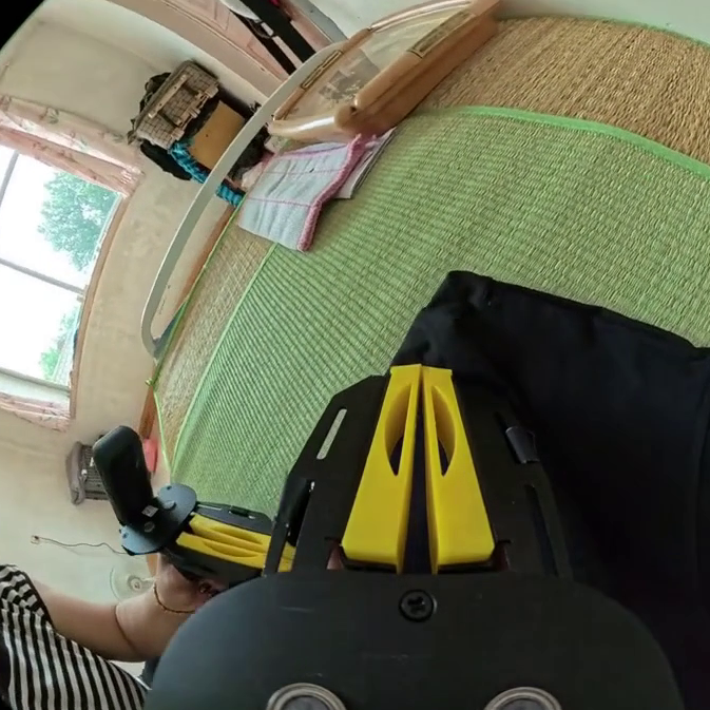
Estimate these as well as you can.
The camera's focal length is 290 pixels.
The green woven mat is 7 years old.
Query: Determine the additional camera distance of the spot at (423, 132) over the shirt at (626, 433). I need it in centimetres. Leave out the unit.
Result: 20.1
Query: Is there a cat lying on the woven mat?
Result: No, there is no cat on the mat.
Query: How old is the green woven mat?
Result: 7 years old
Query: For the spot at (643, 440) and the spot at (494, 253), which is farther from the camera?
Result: spot at (494, 253)
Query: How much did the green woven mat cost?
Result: I can't tell the mat's price from a photo.
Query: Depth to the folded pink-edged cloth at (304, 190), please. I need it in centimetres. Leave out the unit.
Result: 43.6
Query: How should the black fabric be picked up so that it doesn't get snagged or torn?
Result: Grip it gently and lift slowly.
